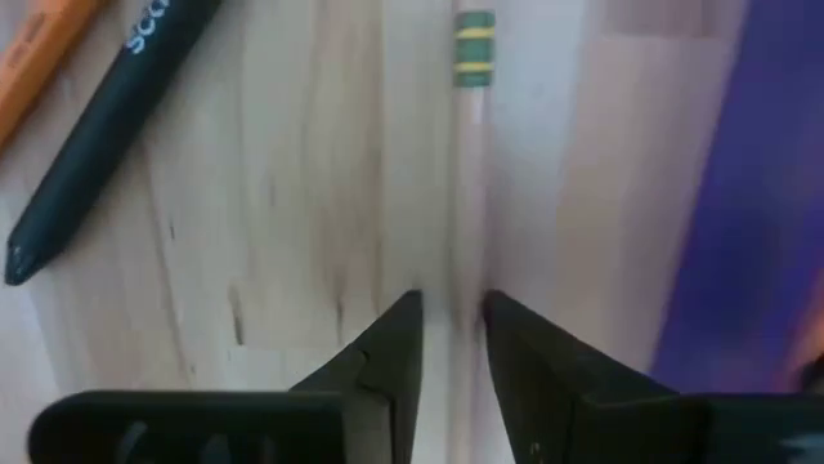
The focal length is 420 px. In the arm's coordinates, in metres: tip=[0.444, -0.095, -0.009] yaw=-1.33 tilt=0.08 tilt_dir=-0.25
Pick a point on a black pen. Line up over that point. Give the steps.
Black pen: at (110, 130)
Spot straight below the gripper: (454, 305)
Error right in the picture ≈ -0.075 m
Error up in the picture ≈ 0.045 m
Picture right, in the arm's axes = (cos(yaw), sin(yaw)) = (cos(-1.33), sin(-1.33)) = (0.238, -0.971)
Picture up, in the arm's axes = (-sin(yaw), cos(yaw)) = (0.971, 0.238)
Move = error right · picture right + error up · picture up = -0.075 · (0.238, -0.971) + 0.045 · (0.971, 0.238) = (0.026, 0.084) m
New position = tip + move = (0.444, -0.095) + (0.026, 0.084) = (0.470, -0.011) m
Length of the move = √(0.026² + 0.084²) = 0.088 m
Lined up to begin with (within 0.02 m)? 0.088 ≥ 0.02, so no
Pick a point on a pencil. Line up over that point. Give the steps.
Pencil: at (471, 156)
Spot straight below the gripper: (454, 305)
Error right in the picture ≈ 0.002 m
Error up in the picture ≈ 0.039 m
Picture right, in the arm's axes = (cos(yaw), sin(yaw)) = (cos(-1.33), sin(-1.33)) = (0.238, -0.971)
Picture up, in the arm's axes = (-sin(yaw), cos(yaw)) = (0.971, 0.238)
Move = error right · picture right + error up · picture up = 0.002 · (0.238, -0.971) + 0.039 · (0.971, 0.238) = (0.038, 0.007) m
New position = tip + move = (0.444, -0.095) + (0.038, 0.007) = (0.482, -0.088) m
Length of the move = √(0.038² + 0.007²) = 0.039 m
Lined up to begin with (within 0.02 m)? 0.039 ≥ 0.02, so no
